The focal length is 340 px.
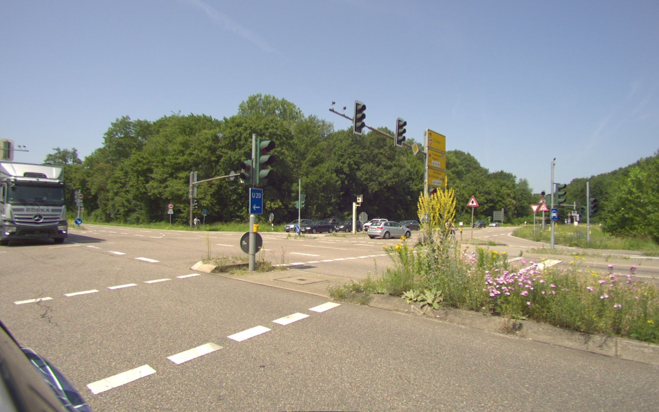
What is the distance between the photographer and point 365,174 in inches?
2361

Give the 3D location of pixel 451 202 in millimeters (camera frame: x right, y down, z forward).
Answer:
(2126, -34, 5750)

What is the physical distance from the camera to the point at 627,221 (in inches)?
1155

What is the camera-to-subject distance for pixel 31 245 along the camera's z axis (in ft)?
51.5

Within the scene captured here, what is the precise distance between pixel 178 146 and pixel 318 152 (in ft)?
66.1

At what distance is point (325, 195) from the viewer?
60544mm

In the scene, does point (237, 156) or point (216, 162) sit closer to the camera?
point (237, 156)

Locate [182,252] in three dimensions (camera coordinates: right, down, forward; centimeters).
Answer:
(-560, 183, 1354)

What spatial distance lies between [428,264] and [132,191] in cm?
6367

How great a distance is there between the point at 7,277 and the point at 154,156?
175ft

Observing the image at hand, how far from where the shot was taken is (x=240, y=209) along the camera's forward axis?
163 ft

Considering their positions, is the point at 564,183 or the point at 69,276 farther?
the point at 564,183

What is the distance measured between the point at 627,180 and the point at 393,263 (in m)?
31.6

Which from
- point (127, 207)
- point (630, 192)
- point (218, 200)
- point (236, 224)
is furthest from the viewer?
point (127, 207)

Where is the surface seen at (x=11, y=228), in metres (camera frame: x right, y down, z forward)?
(-14.03, 1.02, 15.34)

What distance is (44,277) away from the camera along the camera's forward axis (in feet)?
25.5

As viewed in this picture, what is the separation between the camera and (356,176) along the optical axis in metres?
58.1

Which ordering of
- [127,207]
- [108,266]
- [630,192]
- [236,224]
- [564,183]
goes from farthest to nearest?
[127,207], [236,224], [630,192], [564,183], [108,266]

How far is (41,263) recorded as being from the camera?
9.97m

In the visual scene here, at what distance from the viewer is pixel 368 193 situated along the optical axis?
65.1m

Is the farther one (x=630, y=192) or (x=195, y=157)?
(x=195, y=157)

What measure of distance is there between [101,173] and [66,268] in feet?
267

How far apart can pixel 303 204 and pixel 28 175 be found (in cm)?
1630
